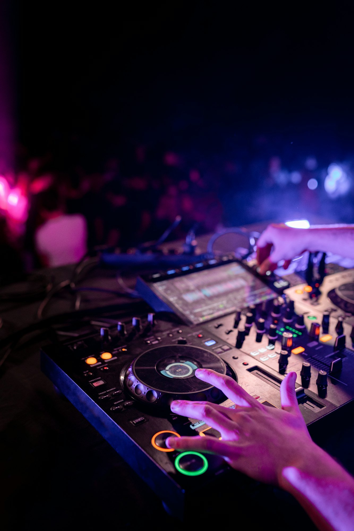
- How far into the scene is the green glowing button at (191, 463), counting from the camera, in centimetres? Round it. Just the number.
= 65
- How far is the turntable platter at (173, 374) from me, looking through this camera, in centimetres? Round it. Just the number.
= 81
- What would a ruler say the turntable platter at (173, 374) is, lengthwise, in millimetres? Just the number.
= 174
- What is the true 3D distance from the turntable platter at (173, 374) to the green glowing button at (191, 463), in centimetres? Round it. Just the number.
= 18
